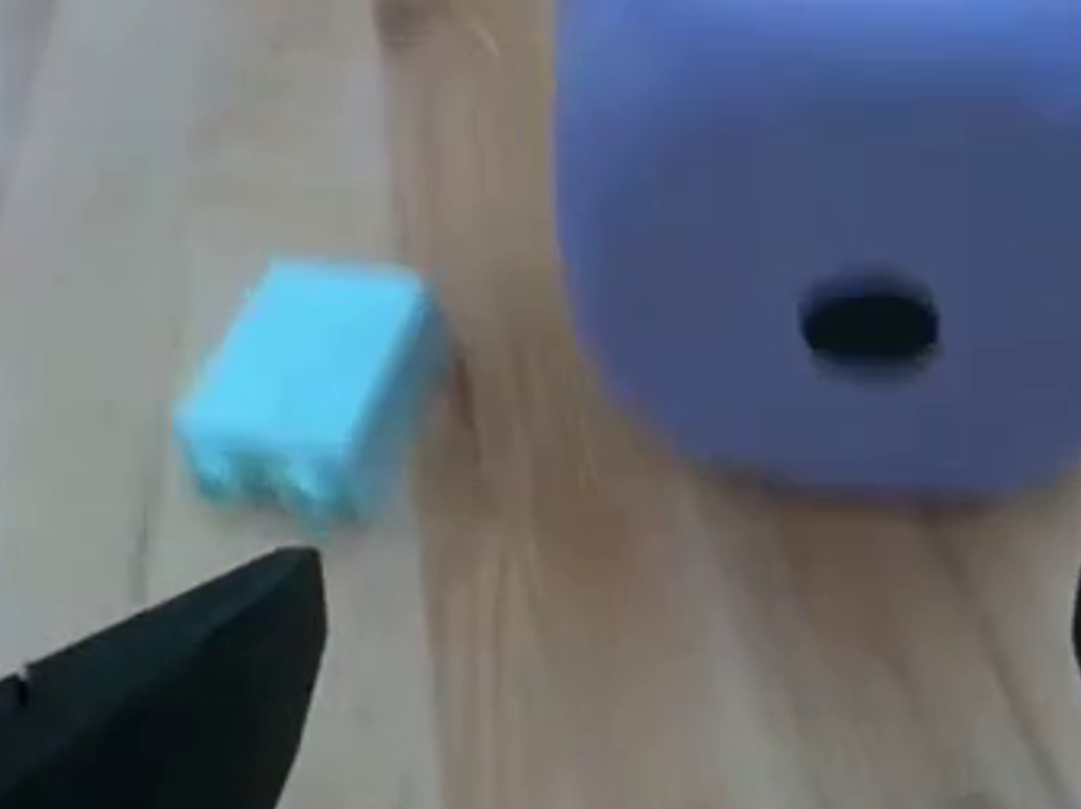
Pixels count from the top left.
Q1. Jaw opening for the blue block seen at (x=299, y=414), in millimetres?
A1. 36mm.

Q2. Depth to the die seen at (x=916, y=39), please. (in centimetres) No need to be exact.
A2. 10cm.

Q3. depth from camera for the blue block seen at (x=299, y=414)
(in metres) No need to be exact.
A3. 0.17m.

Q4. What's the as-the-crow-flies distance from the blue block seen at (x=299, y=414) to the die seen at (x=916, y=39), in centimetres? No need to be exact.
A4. 11cm.

